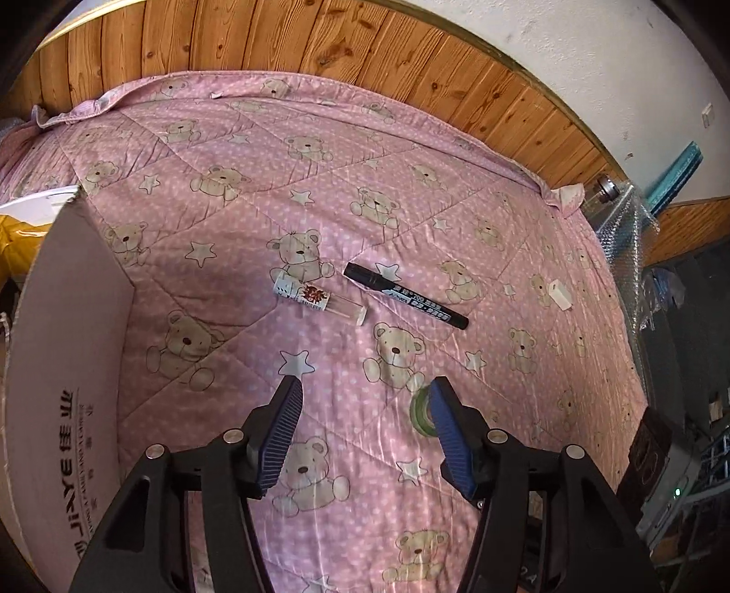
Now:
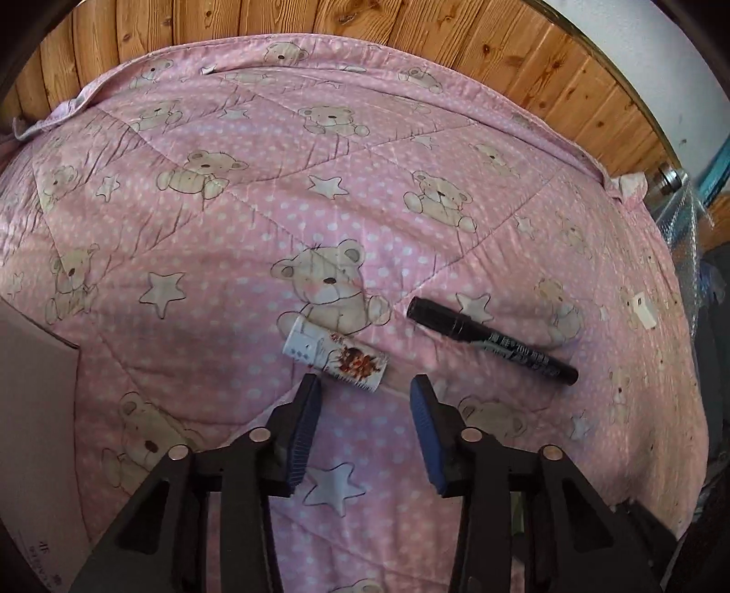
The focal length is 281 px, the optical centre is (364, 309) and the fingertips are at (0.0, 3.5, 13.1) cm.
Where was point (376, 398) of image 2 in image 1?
[324, 314]
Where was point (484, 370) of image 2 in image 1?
[393, 309]
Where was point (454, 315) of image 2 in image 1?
[370, 273]
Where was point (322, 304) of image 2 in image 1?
[295, 264]
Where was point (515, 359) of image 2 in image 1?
[413, 304]
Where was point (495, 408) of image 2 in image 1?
[400, 332]
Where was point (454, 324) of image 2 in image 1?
[370, 278]
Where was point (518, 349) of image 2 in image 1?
[415, 297]
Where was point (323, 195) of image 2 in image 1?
[299, 202]
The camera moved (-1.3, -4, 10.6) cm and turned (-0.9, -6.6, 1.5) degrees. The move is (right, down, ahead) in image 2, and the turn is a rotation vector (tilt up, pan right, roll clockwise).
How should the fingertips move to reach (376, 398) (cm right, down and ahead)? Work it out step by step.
In image 1: (324, 314)
Lens distortion: small
With the camera's turn undone = (324, 314) rotated by (0.9, 6.6, -1.5) degrees = (357, 310)
Shift in y = 310 - 398 = -88 px
Pixels from centre = 310 - 309 = 1 px
Depth = (focal length * move down - pixels from centre * move ahead) / shift = (281 * (-4) - 1 * 10.6) / (-88) = (-1124 - 10.6) / (-88) = -1134.6 / (-88) = 12.9 cm
Right of the camera: about 0.6 cm
Down from the camera: about 4.2 cm
Offset = (right, down, depth) - fingertips = (0.6, 4.2, 12.9) - (0.0, 3.5, 13.1) = (0.6, 0.7, -0.2) cm
Between the fingers? yes
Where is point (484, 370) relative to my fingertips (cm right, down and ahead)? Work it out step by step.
In image 1: (393, 309)
Lens distortion: too large to triangulate
Estimated depth: about 14.6 cm
Right of the camera: about 6.8 cm
Down from the camera: about 3.4 cm
Offset = (right, down, depth) - fingertips = (6.8, 3.4, 14.6) - (0.0, 3.5, 13.1) = (6.8, -0.1, 1.5) cm
Between the fingers? no
